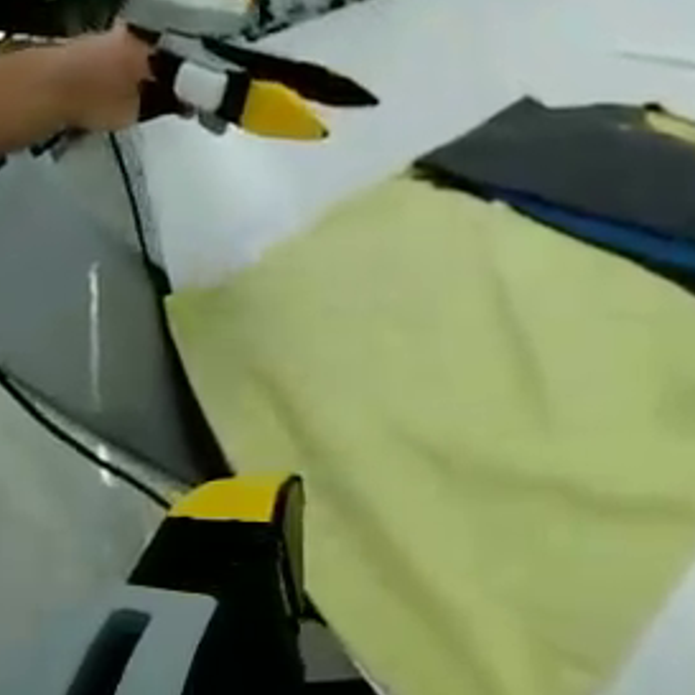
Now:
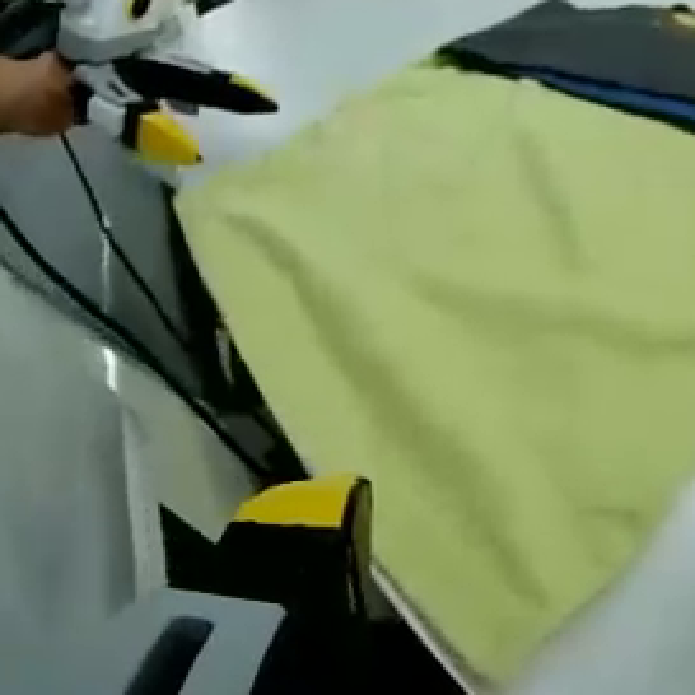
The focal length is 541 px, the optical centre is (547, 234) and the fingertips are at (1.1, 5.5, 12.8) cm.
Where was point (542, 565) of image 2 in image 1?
out of view
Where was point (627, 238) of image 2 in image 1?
[589, 396]
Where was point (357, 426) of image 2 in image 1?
[347, 561]
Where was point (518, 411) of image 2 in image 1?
[490, 564]
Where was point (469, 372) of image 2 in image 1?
[447, 526]
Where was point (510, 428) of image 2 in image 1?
[483, 580]
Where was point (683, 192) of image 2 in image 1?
[642, 343]
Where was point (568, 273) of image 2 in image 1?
[535, 430]
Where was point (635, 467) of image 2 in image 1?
[591, 619]
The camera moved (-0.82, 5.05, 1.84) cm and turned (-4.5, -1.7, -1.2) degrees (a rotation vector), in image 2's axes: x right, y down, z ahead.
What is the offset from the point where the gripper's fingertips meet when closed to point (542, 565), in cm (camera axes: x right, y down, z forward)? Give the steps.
In image 1: out of view, so can't triangulate
Depth ≈ 11.2 cm
Right of the camera ≈ -0.1 cm
Down from the camera ≈ 7.9 cm
Offset = (right, down, depth) - fingertips = (-0.1, 7.9, 11.2) - (1.1, 5.5, 12.8) = (-1.2, 2.4, -1.6) cm
Is that point where the fingertips would close? no
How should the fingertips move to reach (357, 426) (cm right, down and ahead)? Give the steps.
In image 1: (347, 561)
Lens distortion: too large to triangulate
Depth ≈ 15.7 cm
Right of the camera ≈ -6.1 cm
Down from the camera ≈ 6.1 cm
Offset = (right, down, depth) - fingertips = (-6.1, 6.1, 15.7) - (1.1, 5.5, 12.8) = (-7.2, 0.6, 2.9) cm
Is that point where the fingertips would close? no
